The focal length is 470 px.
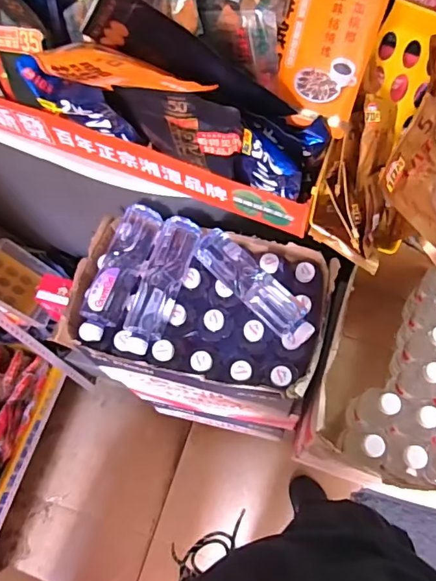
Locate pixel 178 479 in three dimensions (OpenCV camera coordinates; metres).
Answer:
(-0.118, 0.578, 1.438)

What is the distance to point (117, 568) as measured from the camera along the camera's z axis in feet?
4.403

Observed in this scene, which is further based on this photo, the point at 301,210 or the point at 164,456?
the point at 164,456

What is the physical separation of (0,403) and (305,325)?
0.900 metres

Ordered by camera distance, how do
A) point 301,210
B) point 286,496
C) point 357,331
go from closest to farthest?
point 301,210, point 357,331, point 286,496

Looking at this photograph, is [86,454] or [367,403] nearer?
[367,403]

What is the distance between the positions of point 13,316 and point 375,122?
0.950m

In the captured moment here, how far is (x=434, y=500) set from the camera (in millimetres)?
1347

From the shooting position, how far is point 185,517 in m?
1.384

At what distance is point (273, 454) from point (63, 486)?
64.6 centimetres

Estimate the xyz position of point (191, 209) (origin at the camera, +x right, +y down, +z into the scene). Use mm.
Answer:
(-43, -142, 819)

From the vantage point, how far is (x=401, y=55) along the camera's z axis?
61.7 centimetres

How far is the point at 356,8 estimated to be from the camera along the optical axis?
18.43 inches

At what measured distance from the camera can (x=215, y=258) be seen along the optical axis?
767 mm

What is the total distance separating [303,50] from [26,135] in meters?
0.489

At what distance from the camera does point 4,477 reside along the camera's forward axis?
1237 millimetres

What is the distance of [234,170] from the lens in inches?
24.81

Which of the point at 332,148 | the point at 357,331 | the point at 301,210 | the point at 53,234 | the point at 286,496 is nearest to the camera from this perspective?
the point at 332,148

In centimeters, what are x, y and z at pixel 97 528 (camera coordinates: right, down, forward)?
(-34.9, 70.1, 140.4)

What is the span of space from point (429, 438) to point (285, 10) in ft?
2.151

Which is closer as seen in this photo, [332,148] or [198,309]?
[332,148]

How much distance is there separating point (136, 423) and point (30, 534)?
1.363 ft

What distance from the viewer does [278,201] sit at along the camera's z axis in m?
0.648
